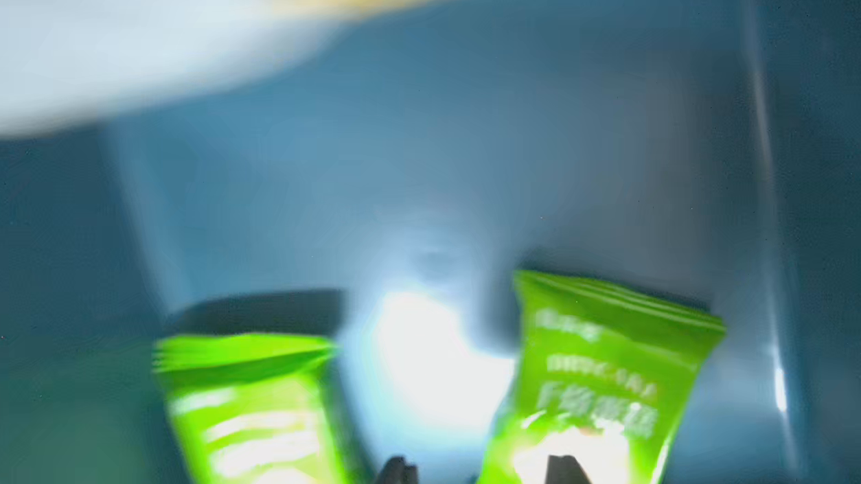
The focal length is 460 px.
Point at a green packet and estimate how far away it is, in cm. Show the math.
Location: (247, 386)
Opposite edges: (189, 469), (341, 440)
Span in the image = √((341 - 189)² + (469 - 440)²) = 155 px
Actual span ≈ 5.1 cm
Distance = focal length × actual span / span in the image = 460 × 5.1 / 155 = 15.1 cm
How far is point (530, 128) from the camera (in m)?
0.136
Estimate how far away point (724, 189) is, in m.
0.137
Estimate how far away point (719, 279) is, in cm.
14.0
